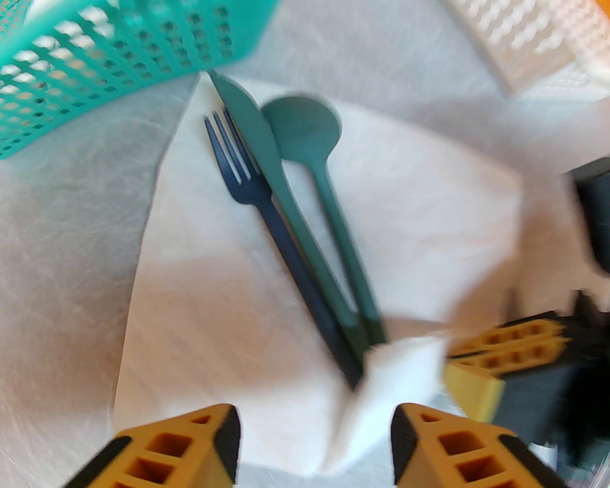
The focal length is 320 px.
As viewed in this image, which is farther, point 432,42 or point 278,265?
point 432,42

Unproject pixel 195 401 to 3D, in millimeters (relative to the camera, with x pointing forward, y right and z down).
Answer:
(137, -56, 72)

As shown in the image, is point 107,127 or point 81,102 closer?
point 81,102

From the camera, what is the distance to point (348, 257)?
0.144 meters

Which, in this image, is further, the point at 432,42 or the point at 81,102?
the point at 432,42

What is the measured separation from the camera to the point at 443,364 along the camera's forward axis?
0.148 meters

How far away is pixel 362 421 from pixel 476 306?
8.7 cm

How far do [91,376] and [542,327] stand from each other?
23.8 centimetres

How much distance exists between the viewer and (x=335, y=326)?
0.141 meters

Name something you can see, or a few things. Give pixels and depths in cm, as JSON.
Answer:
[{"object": "utensils", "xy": [292, 207], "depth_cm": 13.6}, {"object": "teal basket", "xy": [119, 62], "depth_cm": 9.9}]

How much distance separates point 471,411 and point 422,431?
75mm

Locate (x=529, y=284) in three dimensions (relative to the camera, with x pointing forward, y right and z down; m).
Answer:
(0.165, 0.140, 0.019)

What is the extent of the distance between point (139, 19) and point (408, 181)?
14.6cm

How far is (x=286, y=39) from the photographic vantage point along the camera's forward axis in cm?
15.5

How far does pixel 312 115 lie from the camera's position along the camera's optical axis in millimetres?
140

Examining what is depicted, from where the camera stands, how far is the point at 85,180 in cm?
13.6

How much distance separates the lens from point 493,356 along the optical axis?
125 mm

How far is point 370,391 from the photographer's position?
0.136 meters
